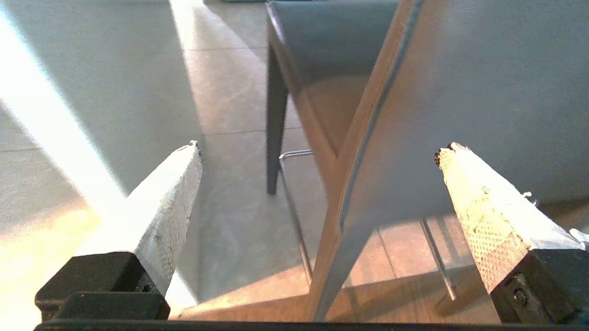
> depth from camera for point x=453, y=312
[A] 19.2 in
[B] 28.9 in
B
